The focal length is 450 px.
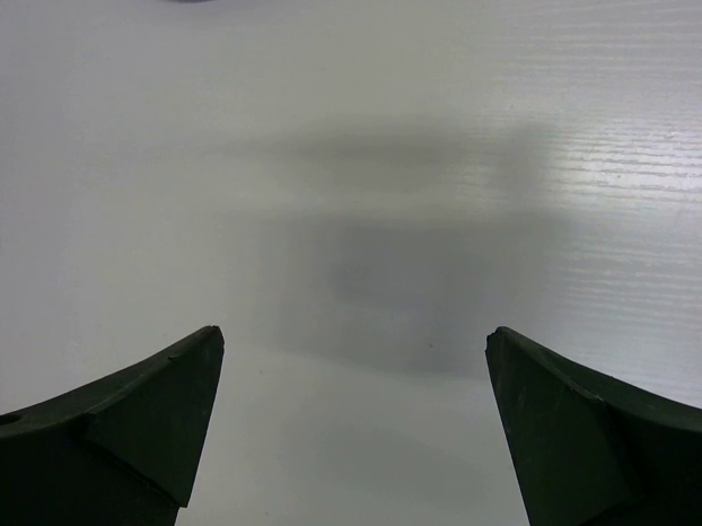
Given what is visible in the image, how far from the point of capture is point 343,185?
25.1 cm

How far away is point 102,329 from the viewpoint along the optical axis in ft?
1.120

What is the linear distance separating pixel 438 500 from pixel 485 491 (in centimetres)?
3.1

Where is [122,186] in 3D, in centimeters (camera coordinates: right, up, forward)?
(-15.6, 5.2, 30.7)

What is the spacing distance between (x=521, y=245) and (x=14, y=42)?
364 millimetres

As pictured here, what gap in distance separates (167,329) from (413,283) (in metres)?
0.183

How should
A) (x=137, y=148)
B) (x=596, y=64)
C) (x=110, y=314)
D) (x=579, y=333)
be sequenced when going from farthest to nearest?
(x=110, y=314) → (x=137, y=148) → (x=579, y=333) → (x=596, y=64)

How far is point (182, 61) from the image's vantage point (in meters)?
0.272

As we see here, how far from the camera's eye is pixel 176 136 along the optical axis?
284 millimetres

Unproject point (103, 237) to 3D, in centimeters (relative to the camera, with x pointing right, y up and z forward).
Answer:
(-17.8, 1.8, 32.2)

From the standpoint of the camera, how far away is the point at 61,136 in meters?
0.317

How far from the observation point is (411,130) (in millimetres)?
232

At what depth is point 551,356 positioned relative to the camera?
0.363 ft

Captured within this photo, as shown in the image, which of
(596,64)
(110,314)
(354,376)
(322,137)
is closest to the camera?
(596,64)

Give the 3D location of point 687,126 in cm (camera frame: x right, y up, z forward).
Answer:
(14.8, 6.0, 19.1)

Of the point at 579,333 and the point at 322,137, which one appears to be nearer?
the point at 579,333

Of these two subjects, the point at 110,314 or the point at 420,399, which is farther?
the point at 110,314

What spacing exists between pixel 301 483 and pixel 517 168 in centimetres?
24.6

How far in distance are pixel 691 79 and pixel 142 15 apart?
0.975 feet

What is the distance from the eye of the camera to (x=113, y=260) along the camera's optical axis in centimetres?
32.3

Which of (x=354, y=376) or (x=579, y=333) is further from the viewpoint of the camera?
(x=354, y=376)

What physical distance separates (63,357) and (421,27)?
36.2cm

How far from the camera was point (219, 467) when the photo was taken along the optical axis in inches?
12.88
